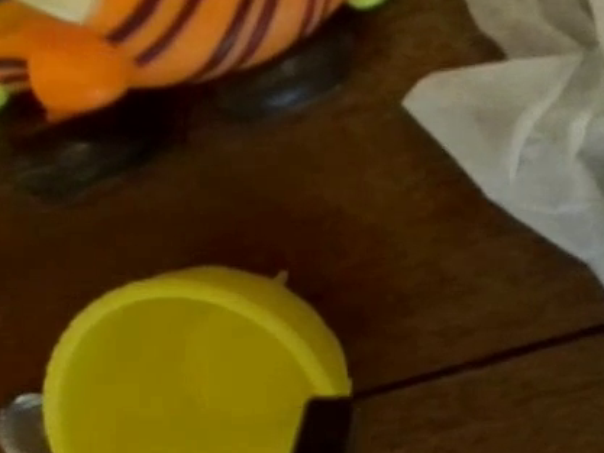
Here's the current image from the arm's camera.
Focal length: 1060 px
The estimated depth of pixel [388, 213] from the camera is 22.2 cm.
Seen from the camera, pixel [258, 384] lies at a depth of 23.7 cm.
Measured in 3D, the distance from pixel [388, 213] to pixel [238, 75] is 4.7 cm.
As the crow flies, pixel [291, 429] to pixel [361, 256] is 4.3 cm.
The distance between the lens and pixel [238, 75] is 19.5 cm.
